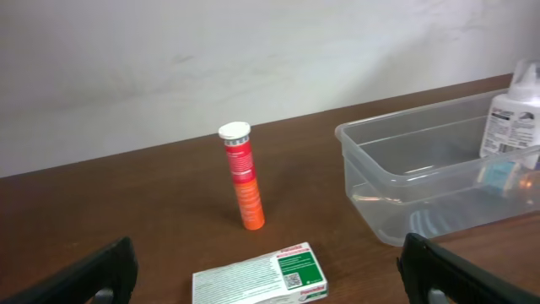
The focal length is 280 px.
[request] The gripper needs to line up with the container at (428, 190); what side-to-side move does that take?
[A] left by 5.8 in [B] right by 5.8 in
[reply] B
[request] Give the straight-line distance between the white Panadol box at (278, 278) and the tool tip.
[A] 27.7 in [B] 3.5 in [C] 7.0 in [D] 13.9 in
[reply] C
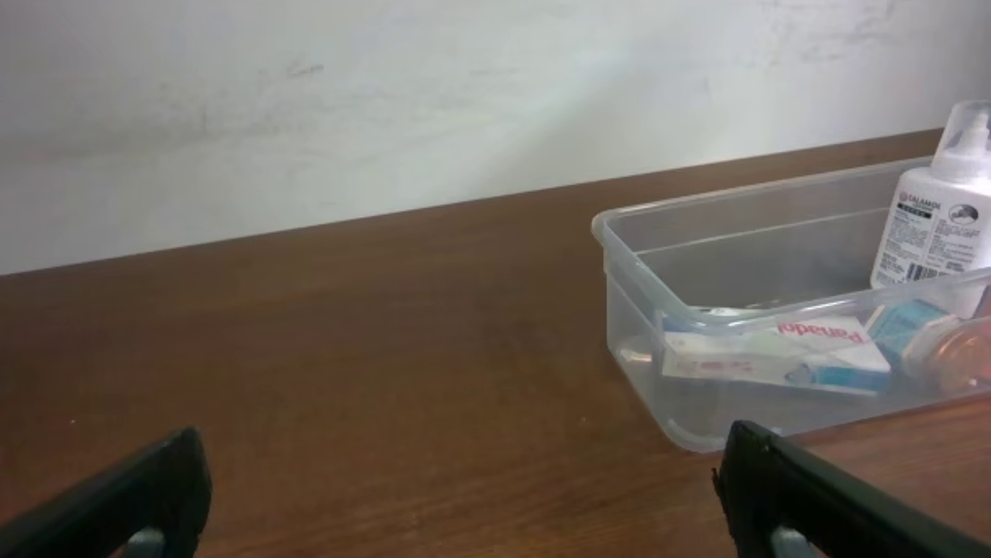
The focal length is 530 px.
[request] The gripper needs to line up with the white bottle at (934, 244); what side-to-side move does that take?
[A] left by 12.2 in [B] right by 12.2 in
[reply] B
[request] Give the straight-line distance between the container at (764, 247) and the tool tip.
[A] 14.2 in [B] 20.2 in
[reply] A
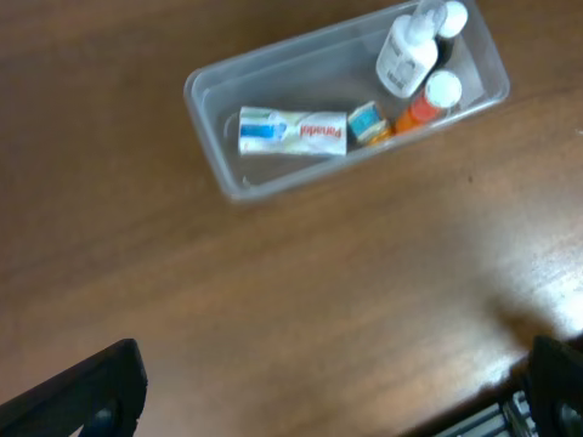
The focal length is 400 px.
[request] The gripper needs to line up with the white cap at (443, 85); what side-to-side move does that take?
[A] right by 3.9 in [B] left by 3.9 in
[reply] A
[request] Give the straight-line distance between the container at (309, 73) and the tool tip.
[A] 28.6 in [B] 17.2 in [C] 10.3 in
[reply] B
